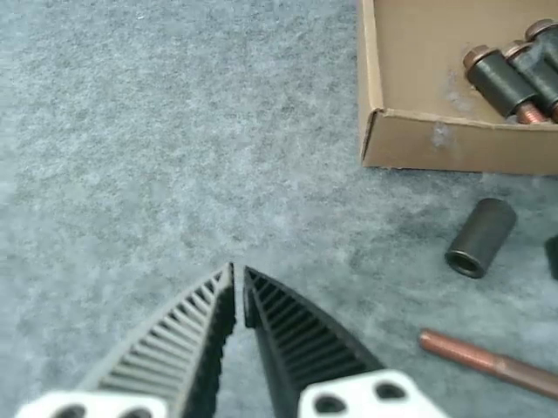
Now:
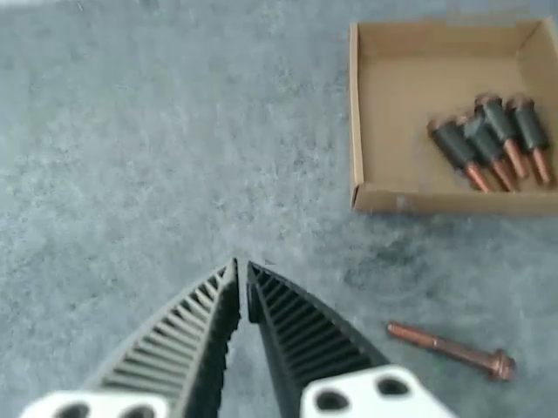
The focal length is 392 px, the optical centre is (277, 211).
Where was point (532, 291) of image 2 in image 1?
out of view
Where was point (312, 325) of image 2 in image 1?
on the gripper
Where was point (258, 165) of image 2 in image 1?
[232, 112]
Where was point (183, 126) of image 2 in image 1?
[136, 65]
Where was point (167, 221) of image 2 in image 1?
[98, 180]
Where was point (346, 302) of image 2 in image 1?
[353, 297]
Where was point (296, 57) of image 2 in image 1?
out of view
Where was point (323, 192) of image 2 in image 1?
[321, 145]
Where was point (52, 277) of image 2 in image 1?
out of view
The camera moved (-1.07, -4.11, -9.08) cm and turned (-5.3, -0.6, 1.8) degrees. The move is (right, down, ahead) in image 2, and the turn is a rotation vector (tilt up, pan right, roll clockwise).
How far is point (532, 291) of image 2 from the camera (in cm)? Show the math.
Same point in image 1: out of view, so can't triangulate
Depth by eye ≈ 25.7 cm
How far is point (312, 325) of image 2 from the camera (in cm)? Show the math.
Same point in image 1: it moves with the camera, so can't triangulate
Depth by eye ≈ 9.3 cm
